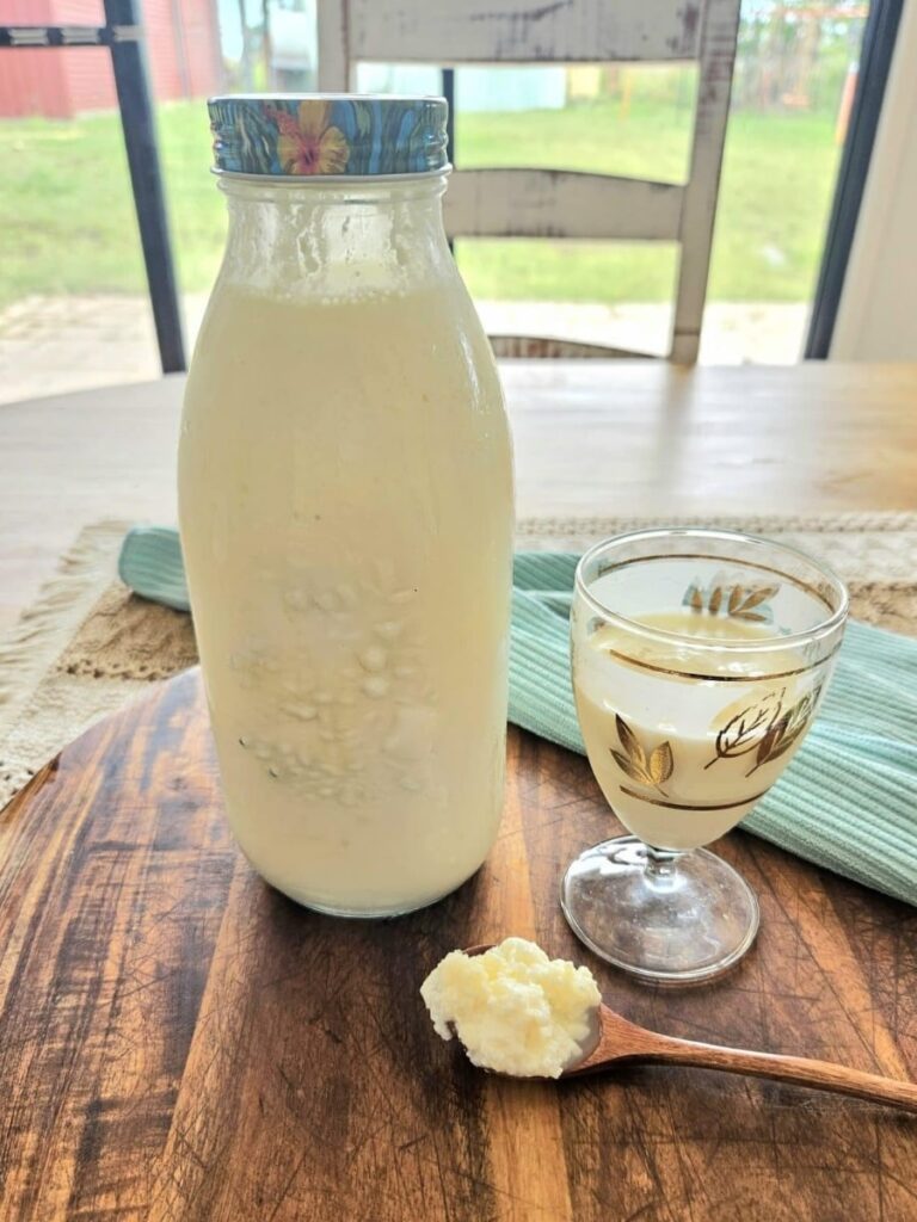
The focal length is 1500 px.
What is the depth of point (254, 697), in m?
0.39
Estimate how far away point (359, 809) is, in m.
0.40
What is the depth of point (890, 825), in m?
0.44
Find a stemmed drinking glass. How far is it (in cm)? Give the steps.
Location: (690, 730)
Edges: (646, 976), (722, 532)
Span in pixels = √((722 − 646)² + (976 − 532)²) = 450 px
Real span ≈ 12.4 cm
Distance from the camera = focal length × real span / span in pixels = 1500 × 12.4 / 450 = 41.3 cm
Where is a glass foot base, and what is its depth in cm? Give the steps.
Location: (660, 909)
Edges: (562, 884), (754, 933)
Span in pixels = √((754 − 562)² + (933 − 884)²) = 198 px
Real span ≈ 5.6 cm
Distance from the camera = focal length × real span / span in pixels = 1500 × 5.6 / 198 = 42.4 cm
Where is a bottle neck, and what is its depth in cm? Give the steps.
Location: (336, 236)
Edges: (231, 236), (443, 234)
Span in pixels = √((443 − 231)² + (236 − 234)²) = 212 px
Real span ≈ 5.1 cm
Distance from the camera = focal length × real span / span in pixels = 1500 × 5.1 / 212 = 36.1 cm
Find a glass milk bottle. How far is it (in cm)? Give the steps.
Location: (345, 511)
Edges: (326, 102), (369, 914)
Span in pixels = √((369 − 326)² + (914 − 102)²) = 813 px
Real span ≈ 20.2 cm
Distance from the camera = focal length × real span / span in pixels = 1500 × 20.2 / 813 = 37.3 cm
